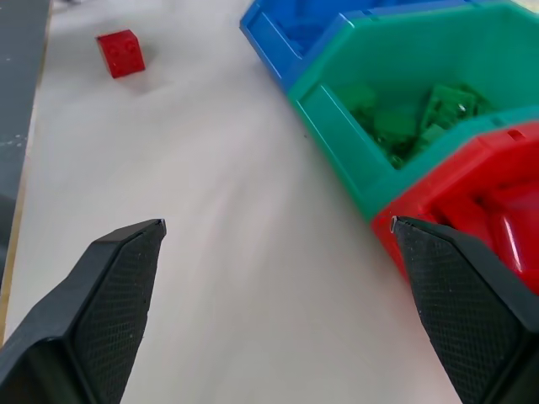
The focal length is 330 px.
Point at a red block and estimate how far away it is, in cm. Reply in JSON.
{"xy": [120, 48], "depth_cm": 29.3}
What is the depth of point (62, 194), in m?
0.225
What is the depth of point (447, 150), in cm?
16.2
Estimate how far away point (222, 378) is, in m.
0.155
